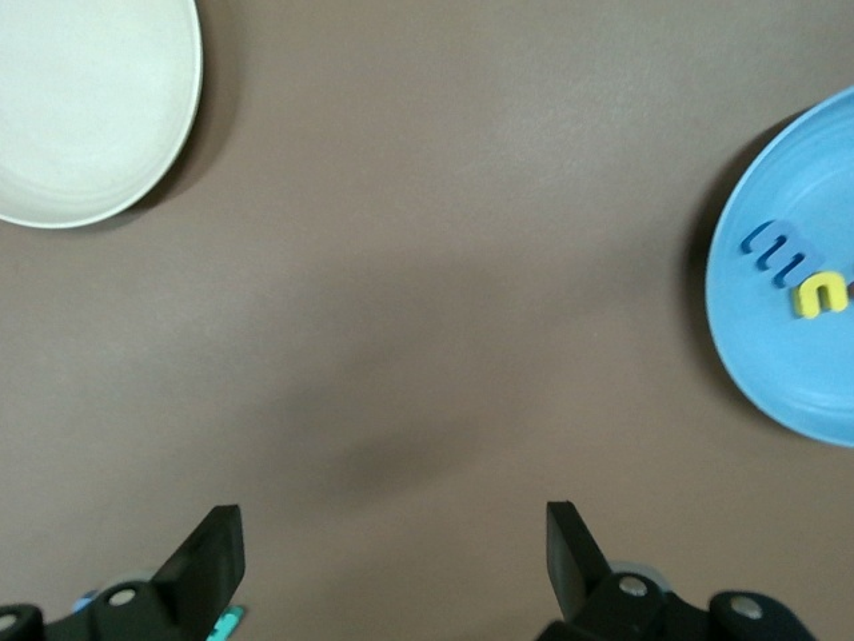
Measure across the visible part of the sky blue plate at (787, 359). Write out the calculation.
True size ≈ 15.5 cm
Opposite edges: (779, 135), (779, 422)
Size in the image = 422 − 135 = 287 px
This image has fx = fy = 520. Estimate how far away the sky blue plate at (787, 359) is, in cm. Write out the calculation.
Depth = focal length × true size / size in the image = 520 × 15.5 / 287 = 28.1 cm
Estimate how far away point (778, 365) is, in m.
0.295
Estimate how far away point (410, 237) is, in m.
0.308
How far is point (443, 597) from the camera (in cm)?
35.6
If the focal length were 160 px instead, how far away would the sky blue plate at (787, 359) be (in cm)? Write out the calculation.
Depth = focal length × true size / size in the image = 160 × 15.5 / 287 = 8.6 cm
